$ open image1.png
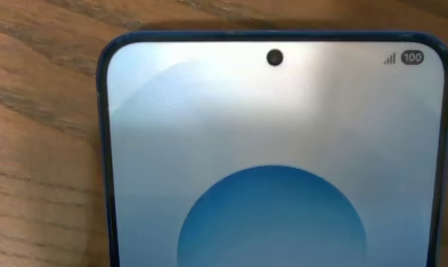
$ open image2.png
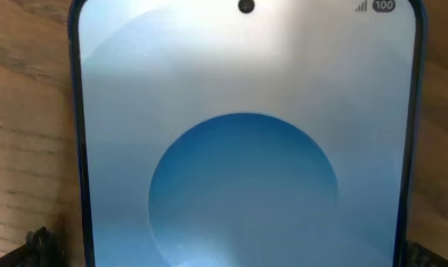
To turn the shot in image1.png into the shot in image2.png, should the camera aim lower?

Yes.

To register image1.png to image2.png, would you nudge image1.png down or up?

Up.

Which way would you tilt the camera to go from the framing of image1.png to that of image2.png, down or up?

Down.

